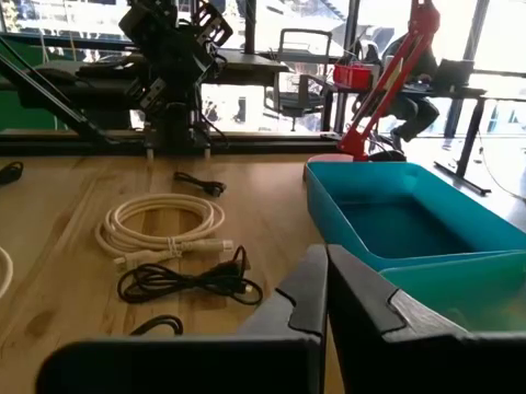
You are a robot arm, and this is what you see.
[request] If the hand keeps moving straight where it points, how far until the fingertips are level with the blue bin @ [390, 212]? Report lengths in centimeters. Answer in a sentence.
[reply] The blue bin @ [390, 212] lies ahead of the gripper tips, along the gripper axis, by 40.0 cm.
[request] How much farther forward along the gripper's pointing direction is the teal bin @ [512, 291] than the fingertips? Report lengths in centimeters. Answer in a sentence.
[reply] Looking down the gripper's axis, the fingertips are behind the teal bin @ [512, 291] by 19.2 cm.
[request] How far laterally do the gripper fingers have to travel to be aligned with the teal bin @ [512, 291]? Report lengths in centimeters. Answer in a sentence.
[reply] Relative to the jaws, the side-to-side position of the teal bin @ [512, 291] is 19.7 cm to the right.
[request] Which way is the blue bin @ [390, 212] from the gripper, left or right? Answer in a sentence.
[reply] To bring the tool in line with the blue bin @ [390, 212], nudge it right.
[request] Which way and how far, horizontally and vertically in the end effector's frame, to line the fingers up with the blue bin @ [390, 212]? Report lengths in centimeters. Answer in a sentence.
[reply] To center the blue bin @ [390, 212] on the tool axis, the gripper moves 13.0 cm to the right and 15.3 cm down.
